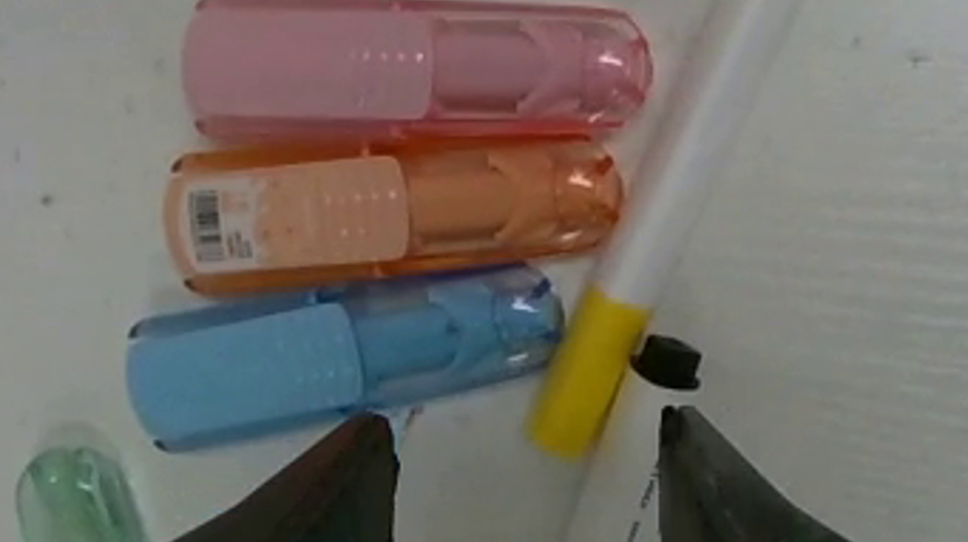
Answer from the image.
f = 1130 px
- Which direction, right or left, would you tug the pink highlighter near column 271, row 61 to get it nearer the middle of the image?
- right
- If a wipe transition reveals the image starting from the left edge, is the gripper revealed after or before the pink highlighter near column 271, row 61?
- after
